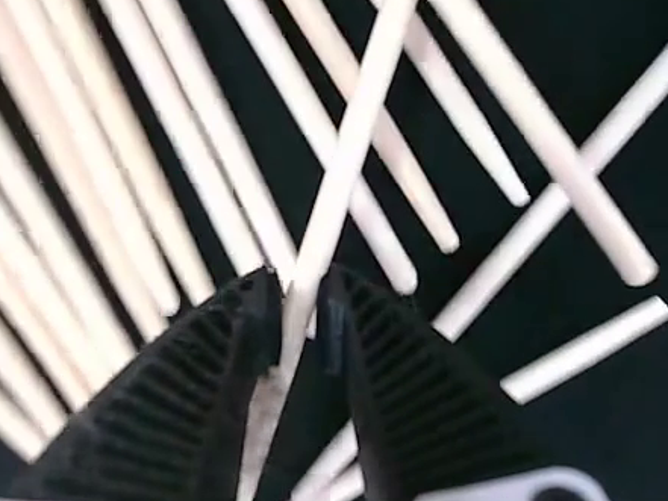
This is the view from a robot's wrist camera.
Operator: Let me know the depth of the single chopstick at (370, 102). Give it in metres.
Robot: ~0.130 metres.
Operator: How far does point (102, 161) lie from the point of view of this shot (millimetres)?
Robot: ~136 millimetres.
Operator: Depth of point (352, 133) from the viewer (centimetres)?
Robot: ~12.9 centimetres.
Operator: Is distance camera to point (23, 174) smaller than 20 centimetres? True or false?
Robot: True.
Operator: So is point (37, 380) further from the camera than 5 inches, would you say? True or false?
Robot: True.
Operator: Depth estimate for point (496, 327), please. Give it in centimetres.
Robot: ~16.2 centimetres.
